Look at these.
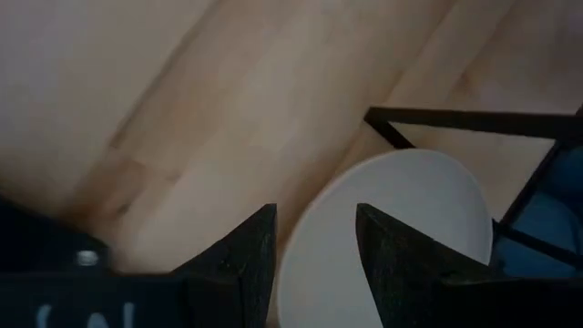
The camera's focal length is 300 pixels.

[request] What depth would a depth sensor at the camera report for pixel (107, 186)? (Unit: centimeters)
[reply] 18.4 cm.
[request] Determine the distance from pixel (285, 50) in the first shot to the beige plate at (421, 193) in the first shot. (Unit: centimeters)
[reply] 16.4 cm.
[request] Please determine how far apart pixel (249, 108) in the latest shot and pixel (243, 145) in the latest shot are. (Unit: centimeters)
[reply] 2.6 cm.
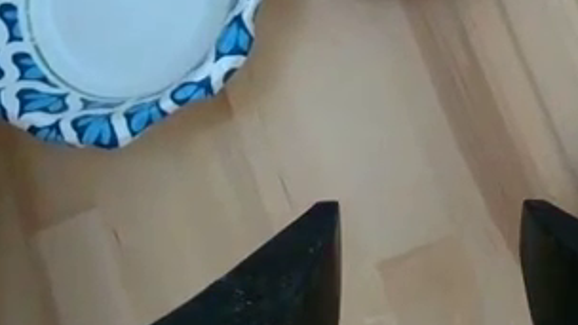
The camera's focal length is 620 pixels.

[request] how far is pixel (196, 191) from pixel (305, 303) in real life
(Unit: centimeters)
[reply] 29.1 cm.
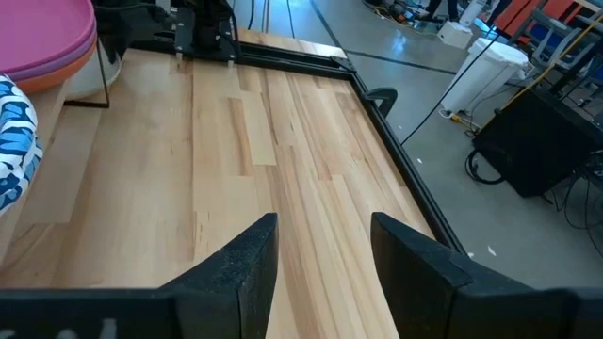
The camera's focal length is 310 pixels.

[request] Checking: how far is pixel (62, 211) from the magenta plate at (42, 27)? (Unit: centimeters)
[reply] 20.4 cm.
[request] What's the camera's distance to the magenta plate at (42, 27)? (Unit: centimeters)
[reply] 28.1 cm.
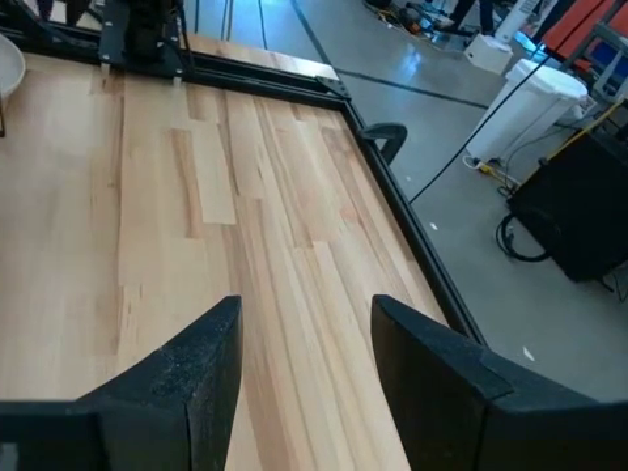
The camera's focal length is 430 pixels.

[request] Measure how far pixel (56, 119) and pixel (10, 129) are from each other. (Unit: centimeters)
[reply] 5.6 cm.
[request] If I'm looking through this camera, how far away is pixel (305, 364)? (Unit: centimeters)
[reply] 42.5 cm.
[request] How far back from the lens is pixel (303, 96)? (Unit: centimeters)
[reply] 77.0 cm.
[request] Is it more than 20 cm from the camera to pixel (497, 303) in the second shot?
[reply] Yep.
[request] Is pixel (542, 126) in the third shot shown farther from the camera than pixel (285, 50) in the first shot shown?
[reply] Yep.
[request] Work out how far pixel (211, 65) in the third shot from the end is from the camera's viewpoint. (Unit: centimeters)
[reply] 31.7 cm.
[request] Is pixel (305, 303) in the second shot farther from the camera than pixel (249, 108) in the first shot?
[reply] Nope.
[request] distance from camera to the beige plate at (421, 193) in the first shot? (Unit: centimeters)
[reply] 25.5 cm.
